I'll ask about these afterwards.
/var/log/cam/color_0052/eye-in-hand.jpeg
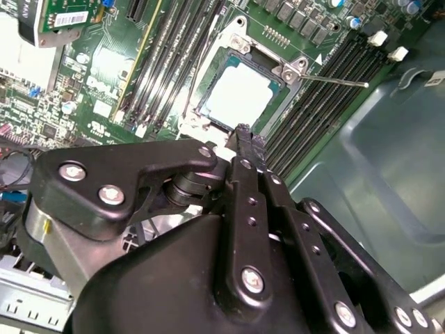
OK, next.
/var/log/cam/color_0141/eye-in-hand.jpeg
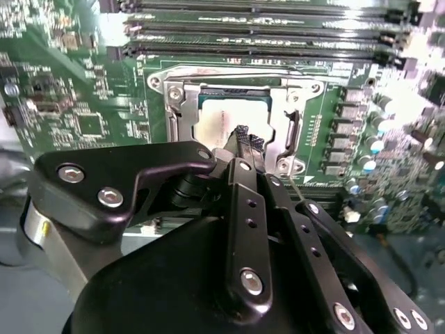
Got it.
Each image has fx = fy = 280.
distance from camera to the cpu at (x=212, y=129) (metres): 0.169
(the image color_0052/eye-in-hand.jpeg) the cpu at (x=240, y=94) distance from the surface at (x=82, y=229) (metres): 0.172
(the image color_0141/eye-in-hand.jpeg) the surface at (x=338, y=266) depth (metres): 0.099
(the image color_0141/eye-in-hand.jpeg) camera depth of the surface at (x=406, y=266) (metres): 0.198
